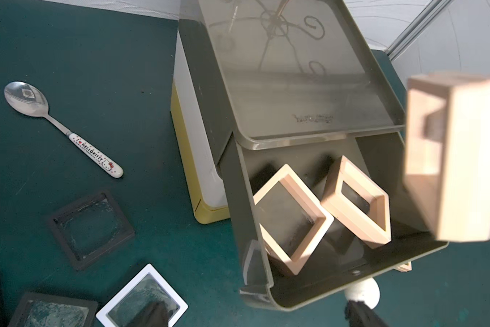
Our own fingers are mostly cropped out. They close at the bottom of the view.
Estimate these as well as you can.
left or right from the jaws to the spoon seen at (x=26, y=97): Left
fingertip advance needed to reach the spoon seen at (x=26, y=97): 0.259 m
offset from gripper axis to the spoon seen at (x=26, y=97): Left by 0.297 m, up by 0.035 m
